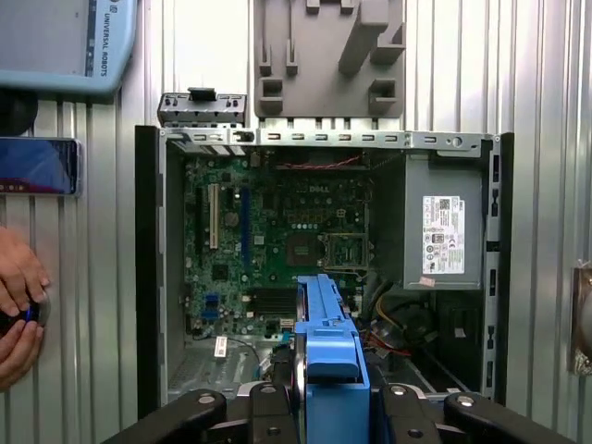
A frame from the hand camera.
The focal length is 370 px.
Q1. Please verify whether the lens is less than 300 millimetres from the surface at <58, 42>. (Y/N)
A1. N

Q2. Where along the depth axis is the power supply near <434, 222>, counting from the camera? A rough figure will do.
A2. The range from the camera to the power supply near <434, 222> is 363 millimetres.

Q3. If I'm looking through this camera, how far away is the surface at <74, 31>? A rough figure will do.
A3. From the viewpoint of this photo, the surface at <74, 31> is 466 millimetres away.

